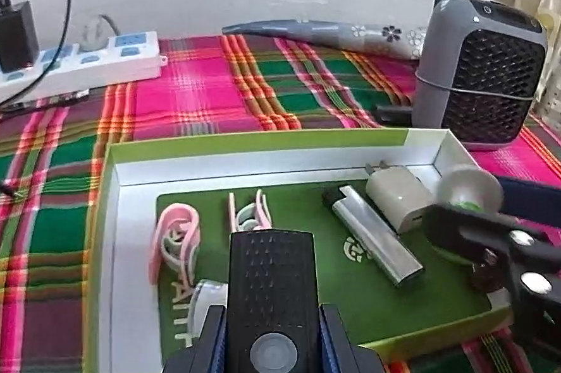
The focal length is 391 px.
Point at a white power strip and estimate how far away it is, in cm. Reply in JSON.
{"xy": [49, 81], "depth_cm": 31.7}
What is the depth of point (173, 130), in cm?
28.3
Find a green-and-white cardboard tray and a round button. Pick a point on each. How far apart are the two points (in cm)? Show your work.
Green-and-white cardboard tray: at (118, 242), depth ≈ 21.2 cm
Round button: at (275, 356), depth ≈ 10.1 cm
Offset across the image ≈ 9.0 cm
Depth offset = 21.2 - 10.1 = 11.1 cm
Distance = √(offset across the image² + depth offset²) = √(9.0² + 11.1²) = 14.3 cm
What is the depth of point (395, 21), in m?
0.614
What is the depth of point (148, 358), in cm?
16.7
